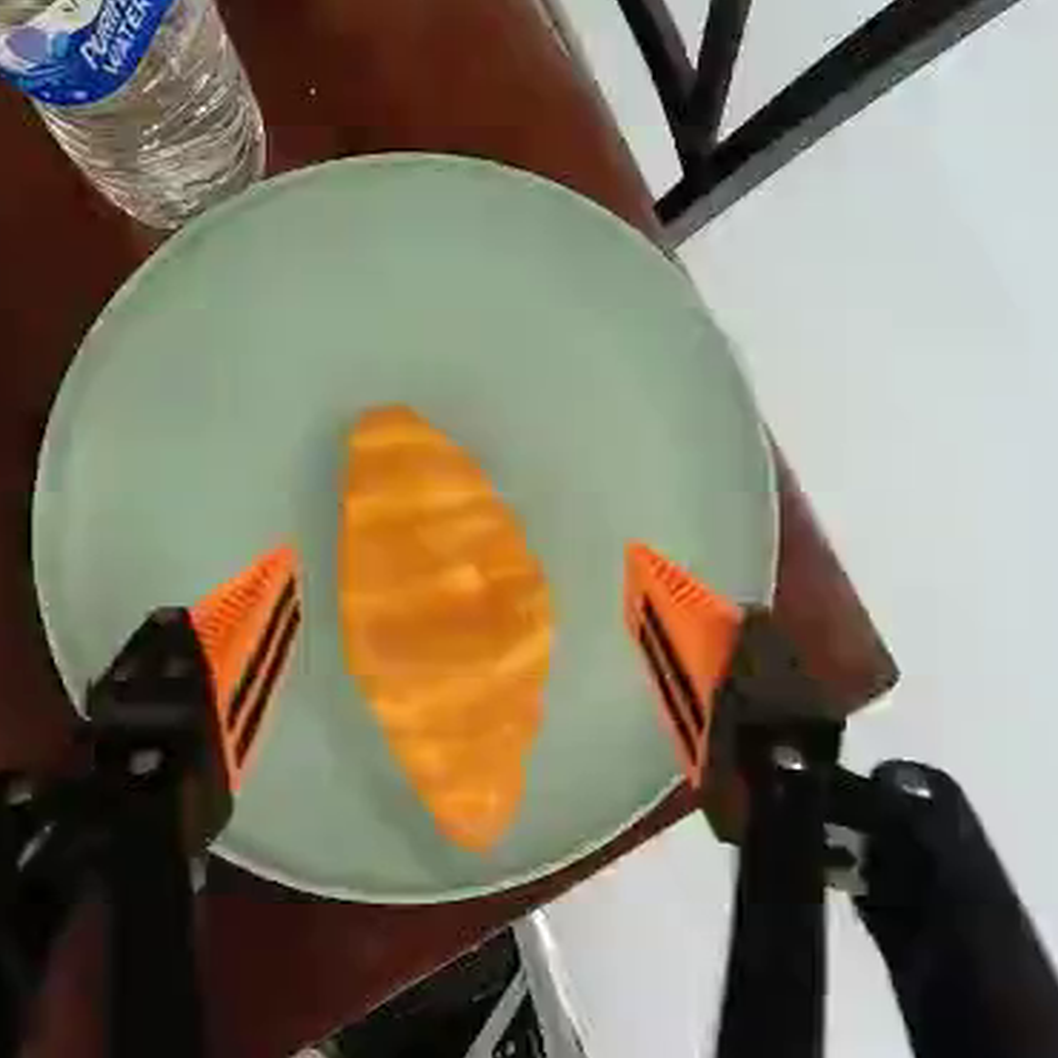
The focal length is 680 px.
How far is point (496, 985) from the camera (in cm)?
61.2
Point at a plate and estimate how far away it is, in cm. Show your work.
Position in the image: (493, 273)
Endpoints: (266, 875), (538, 177)
Apparent size = √((538 − 266)² + (875 − 177)²) = 749 px
True size ≈ 25.8 cm
Depth = focal length × true size / apparent size = 680 × 25.8 / 749 = 23.4 cm
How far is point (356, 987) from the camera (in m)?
0.236
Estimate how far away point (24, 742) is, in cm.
23.4
